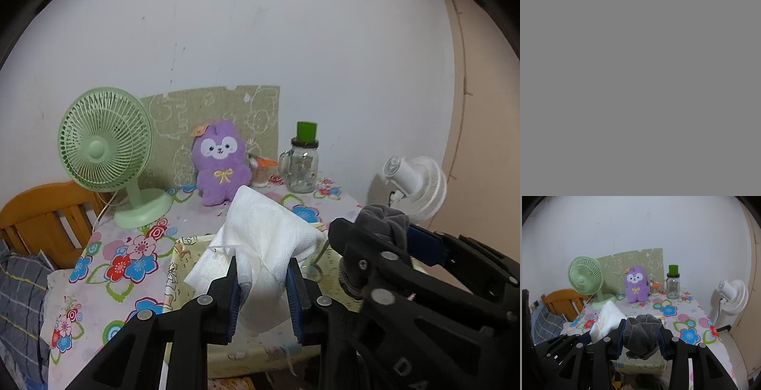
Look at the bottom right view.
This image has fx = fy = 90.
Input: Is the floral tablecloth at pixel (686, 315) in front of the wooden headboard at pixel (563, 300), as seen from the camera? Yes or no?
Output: yes
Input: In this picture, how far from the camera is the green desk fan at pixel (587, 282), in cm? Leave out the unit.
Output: 39.2
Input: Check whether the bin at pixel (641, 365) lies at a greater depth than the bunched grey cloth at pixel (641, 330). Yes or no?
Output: yes
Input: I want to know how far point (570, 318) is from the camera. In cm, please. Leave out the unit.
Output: 78.3
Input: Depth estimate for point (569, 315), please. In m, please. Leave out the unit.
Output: 0.764
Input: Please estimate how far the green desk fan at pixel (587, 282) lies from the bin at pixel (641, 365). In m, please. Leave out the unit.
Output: 0.411
